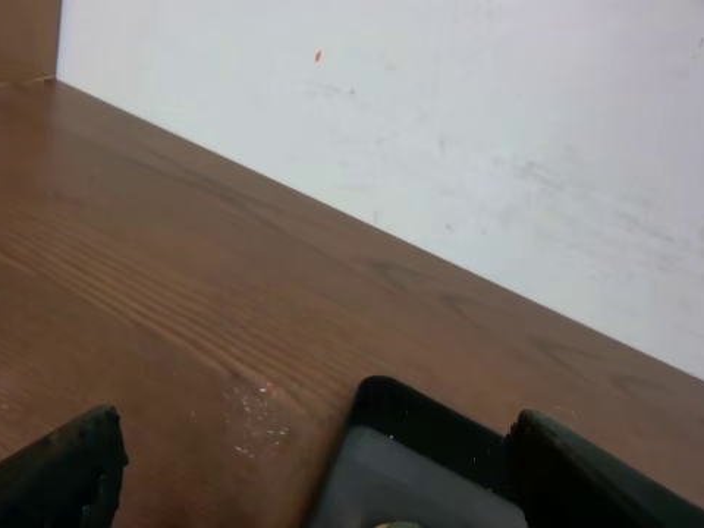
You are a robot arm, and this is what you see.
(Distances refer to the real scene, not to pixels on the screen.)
distance the point at (x=206, y=364) and the point at (x=81, y=505) 25.0 centimetres.
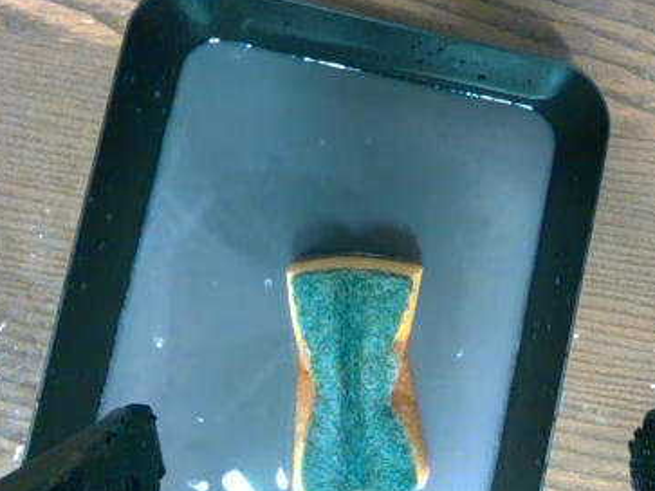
distance the point at (x=426, y=257) and the point at (x=210, y=240) 9.4 centimetres.
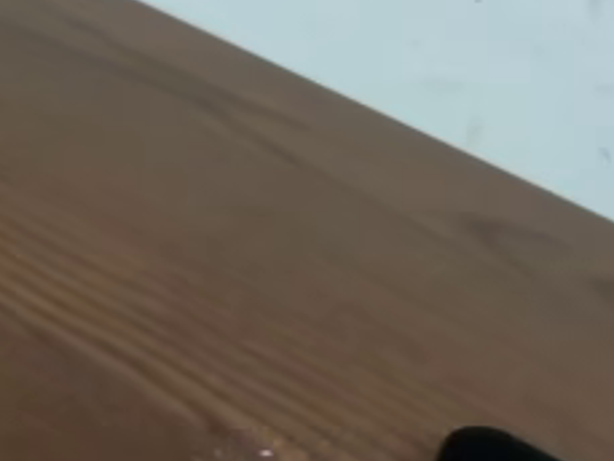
distance the point at (x=25, y=379) and the point at (x=46, y=253) 7.6 centimetres.
